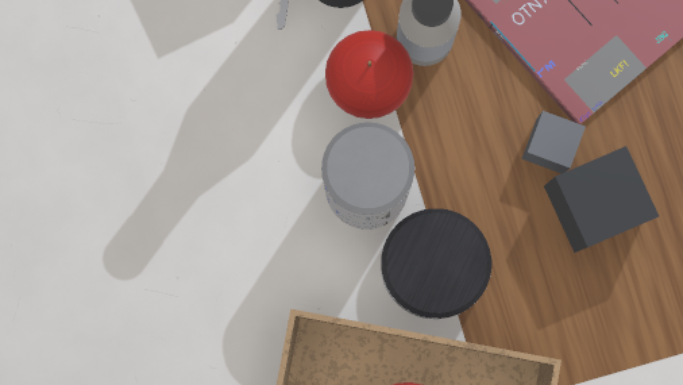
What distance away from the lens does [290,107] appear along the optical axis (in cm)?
100.2

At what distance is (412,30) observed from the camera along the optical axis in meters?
0.926

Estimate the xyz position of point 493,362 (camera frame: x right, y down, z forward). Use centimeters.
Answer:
(11.9, 13.3, 97.3)

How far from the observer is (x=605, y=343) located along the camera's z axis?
0.976 metres

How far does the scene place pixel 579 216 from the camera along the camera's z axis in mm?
930

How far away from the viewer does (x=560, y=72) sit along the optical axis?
3.251 feet

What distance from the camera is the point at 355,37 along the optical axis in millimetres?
954

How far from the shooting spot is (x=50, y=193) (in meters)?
0.996

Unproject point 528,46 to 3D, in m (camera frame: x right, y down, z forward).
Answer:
(0.149, -0.116, 0.994)

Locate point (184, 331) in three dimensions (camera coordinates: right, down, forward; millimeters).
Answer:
(-126, 111, 982)

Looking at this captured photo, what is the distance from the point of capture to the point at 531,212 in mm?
989

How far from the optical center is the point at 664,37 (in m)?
0.993
